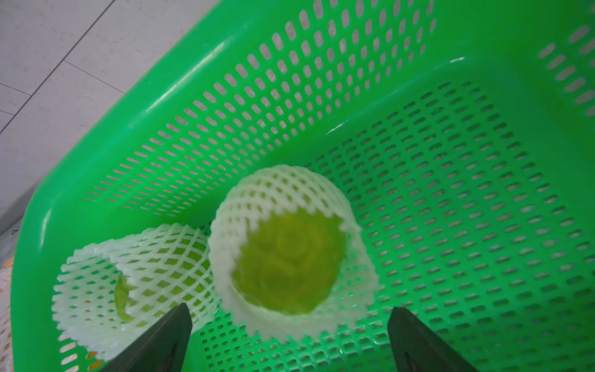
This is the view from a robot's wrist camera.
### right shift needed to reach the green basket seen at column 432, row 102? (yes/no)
yes

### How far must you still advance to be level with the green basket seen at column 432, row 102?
3.6 inches

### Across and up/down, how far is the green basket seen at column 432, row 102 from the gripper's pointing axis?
right 3.8 inches / up 3.1 inches

